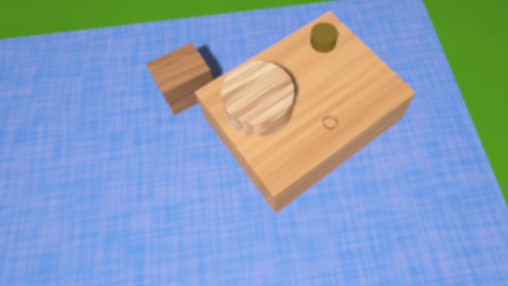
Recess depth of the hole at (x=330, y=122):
0.5 cm
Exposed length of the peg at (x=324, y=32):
1.0 cm
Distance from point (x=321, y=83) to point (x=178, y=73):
9.1 cm
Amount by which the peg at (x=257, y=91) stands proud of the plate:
1.7 cm
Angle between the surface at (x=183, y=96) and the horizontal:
90°
